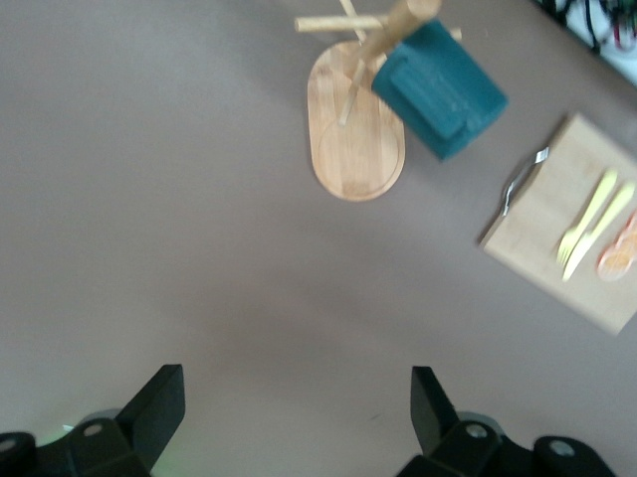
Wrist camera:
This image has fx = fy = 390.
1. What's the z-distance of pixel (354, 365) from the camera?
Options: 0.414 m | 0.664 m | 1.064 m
0.664 m
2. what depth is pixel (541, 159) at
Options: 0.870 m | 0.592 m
0.592 m
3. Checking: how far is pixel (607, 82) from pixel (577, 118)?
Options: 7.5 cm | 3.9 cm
7.5 cm
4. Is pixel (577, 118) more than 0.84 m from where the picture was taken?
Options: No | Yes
No
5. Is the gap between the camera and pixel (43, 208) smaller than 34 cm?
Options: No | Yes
No
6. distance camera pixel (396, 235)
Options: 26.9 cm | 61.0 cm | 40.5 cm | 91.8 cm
61.0 cm
